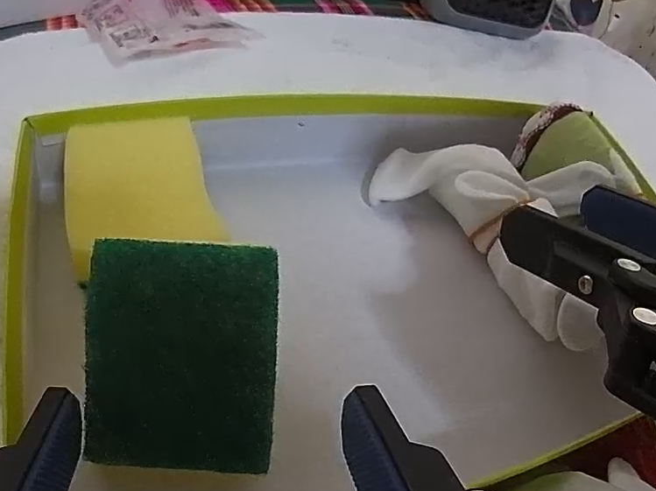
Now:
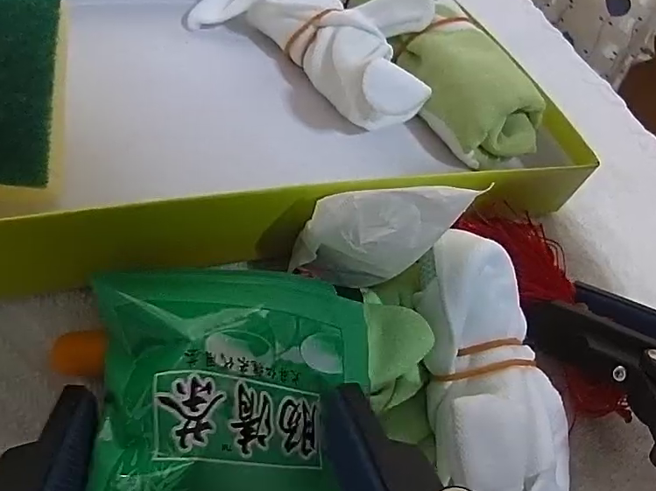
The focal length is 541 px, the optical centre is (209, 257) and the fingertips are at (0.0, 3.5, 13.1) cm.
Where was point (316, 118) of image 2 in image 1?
[506, 328]
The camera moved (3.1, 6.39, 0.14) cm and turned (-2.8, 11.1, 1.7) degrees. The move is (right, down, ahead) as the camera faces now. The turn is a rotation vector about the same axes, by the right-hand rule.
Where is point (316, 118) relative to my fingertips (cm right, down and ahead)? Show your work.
Match in image 1: (506, 328)
Lens distortion: noticeable, but triangulation still works here
Without the rotation = (506, 328) rotated by (2.8, -11.1, -1.7) degrees = (382, 290)
Disparity in y = 290 - 118 = 172 px
Pixels from centre = 290 - 257 = 33 px
Depth = (focal length × move down - pixels from centre × move ahead) / disparity = (541 × 6.39 - 33 × 0.14) / 172 = (3456.99 - 4.62) / 172 = 3452.37 / 172 = 20.1 cm
Right of the camera ≈ 4.1 cm
Down from the camera ≈ -5.4 cm
Offset = (right, down, depth) - fingertips = (4.1, -5.4, 20.1) - (0.0, 3.5, 13.1) = (4.1, -8.9, 7.0) cm
Between the fingers? no
